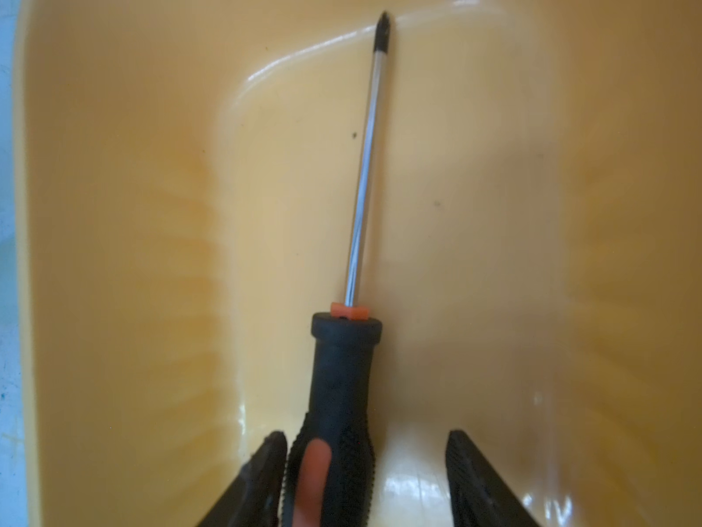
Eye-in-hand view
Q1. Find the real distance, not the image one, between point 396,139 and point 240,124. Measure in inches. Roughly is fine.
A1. 3

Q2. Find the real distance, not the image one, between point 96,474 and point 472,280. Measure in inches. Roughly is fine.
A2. 5

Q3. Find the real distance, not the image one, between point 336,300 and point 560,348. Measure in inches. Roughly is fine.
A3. 3

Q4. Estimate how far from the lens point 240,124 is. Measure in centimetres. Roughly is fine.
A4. 14

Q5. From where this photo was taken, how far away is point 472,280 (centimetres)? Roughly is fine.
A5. 10

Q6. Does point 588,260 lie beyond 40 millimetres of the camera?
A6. Yes

